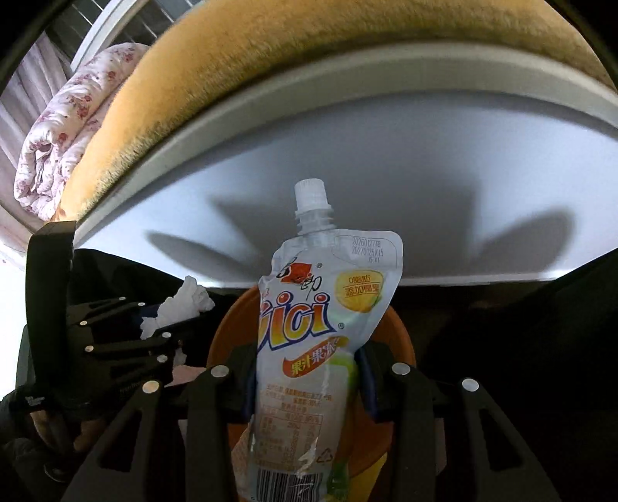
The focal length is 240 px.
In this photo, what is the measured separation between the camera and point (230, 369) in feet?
0.256

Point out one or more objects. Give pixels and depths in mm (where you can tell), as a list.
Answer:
- rolled floral quilt [65, 128]
- bed [386, 162]: 164 mm
- drink pouch [324, 328]: 89 mm
- fuzzy yellow blanket [309, 58]

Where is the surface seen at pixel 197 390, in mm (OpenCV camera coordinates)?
(-37, 40, 64)

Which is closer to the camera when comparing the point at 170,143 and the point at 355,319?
the point at 355,319

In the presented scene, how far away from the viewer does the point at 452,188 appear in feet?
0.566

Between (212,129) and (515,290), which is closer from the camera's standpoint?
(212,129)

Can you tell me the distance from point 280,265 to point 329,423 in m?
0.073

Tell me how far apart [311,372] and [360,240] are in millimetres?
61

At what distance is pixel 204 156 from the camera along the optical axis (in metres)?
0.172

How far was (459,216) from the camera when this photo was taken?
205 millimetres

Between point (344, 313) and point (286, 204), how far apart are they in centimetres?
17.1

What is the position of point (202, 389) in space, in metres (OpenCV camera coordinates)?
(-0.036, 0.040, 0.065)

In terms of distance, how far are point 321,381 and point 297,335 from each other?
2.0cm

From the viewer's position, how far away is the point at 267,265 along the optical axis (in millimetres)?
392

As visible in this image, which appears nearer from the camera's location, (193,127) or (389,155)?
(193,127)

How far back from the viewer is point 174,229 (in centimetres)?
31.5

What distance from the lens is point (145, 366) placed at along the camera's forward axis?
10.3cm

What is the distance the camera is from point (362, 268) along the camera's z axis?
100 millimetres
